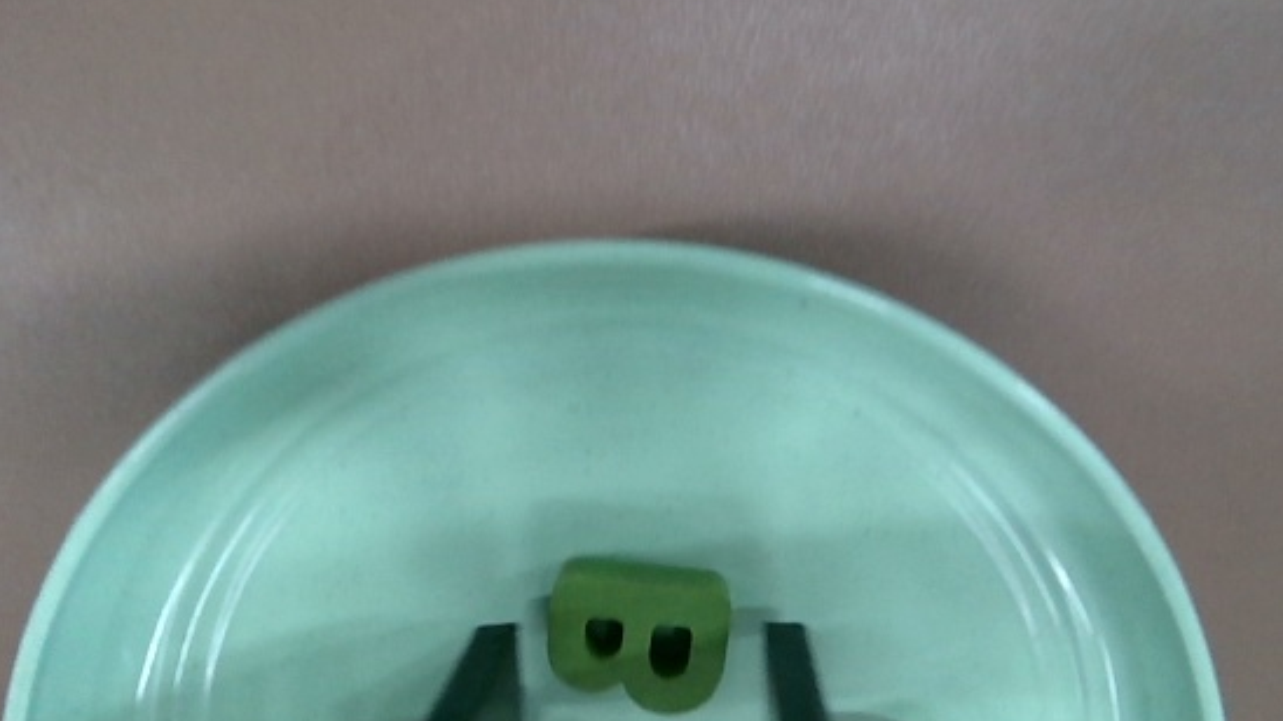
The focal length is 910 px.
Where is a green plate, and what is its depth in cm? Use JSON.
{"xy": [378, 488], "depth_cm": 15.9}
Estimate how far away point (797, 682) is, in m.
0.13
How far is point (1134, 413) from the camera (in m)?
0.16
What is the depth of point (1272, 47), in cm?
15.2
